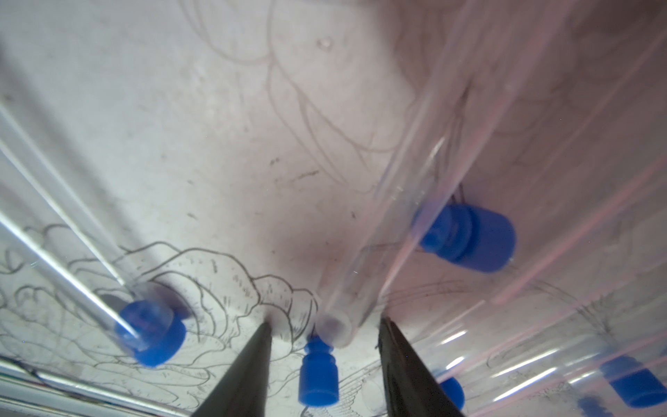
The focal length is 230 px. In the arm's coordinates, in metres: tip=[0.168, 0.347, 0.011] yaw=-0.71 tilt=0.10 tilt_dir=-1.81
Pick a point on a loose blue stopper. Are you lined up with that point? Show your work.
Loose blue stopper: at (317, 376)
Where the gripper would land: (329, 337)
Offset right in the picture: about -0.005 m
Offset up in the picture: about -0.004 m
Picture right, in the arm's axes = (cos(yaw), sin(yaw)) = (cos(-0.71), sin(-0.71)) = (0.758, -0.652)
Picture up, in the arm's axes = (-sin(yaw), cos(yaw)) = (0.652, 0.758)
Move = offset right * picture right + offset up * picture up = -0.005 * (0.758, -0.652) + (-0.004) * (0.652, 0.758) = (-0.006, 0.000) m
Goal = tip + move = (0.168, 0.347) + (-0.006, 0.000) = (0.162, 0.347) m
Distance to move = sqrt((-0.006)^2 + 0.000^2) = 0.006 m
Lined up (within 0.02 m)? 0.006 < 0.02, so yes
